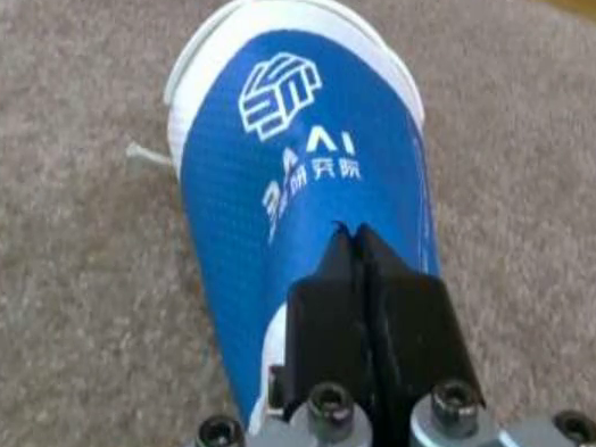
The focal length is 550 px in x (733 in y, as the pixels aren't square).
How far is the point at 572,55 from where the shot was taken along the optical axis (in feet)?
1.325

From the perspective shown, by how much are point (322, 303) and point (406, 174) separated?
0.204ft

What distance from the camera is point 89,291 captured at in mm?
192

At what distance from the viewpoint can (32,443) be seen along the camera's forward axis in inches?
6.06

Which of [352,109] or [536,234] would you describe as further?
[536,234]

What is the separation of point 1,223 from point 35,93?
0.235 feet

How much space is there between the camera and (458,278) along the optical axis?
223 mm

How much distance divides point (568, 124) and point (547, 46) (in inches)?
3.74

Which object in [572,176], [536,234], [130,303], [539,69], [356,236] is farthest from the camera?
[539,69]

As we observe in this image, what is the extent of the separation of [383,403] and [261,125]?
8.3 centimetres

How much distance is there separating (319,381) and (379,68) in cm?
11.6

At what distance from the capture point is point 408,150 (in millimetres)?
172

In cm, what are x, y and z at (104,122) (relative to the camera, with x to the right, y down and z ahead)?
(-8.8, -3.4, 25.5)

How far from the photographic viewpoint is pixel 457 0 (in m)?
0.432

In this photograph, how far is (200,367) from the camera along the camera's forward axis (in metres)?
0.179

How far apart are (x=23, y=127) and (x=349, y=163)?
16.4 cm

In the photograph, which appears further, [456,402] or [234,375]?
[234,375]

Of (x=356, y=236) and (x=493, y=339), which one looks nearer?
(x=356, y=236)

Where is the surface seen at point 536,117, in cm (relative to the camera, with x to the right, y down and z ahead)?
(14.1, -4.7, 32.7)

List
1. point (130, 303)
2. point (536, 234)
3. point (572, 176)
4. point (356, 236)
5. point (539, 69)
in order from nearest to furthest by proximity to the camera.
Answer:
point (356, 236), point (130, 303), point (536, 234), point (572, 176), point (539, 69)

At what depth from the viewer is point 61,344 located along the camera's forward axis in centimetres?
17.7

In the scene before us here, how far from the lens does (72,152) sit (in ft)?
0.779

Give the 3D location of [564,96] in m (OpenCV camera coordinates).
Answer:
(0.171, -0.061, 0.355)
